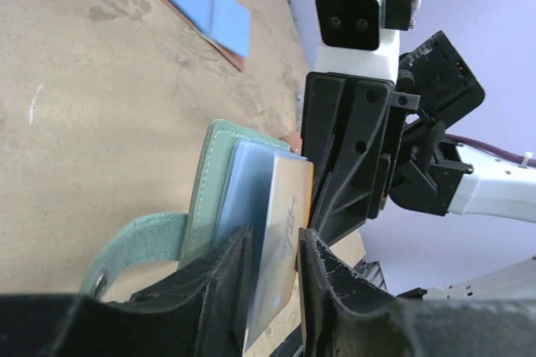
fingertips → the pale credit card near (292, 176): 2.9cm.
